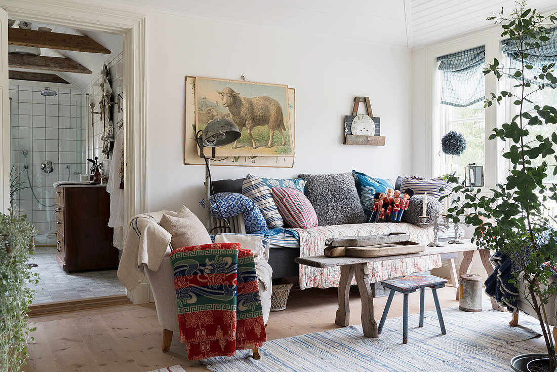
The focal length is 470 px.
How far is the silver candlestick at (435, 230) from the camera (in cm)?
382.0
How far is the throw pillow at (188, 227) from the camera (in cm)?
280.9
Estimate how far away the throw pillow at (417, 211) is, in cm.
419.5
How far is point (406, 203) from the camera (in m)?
4.219
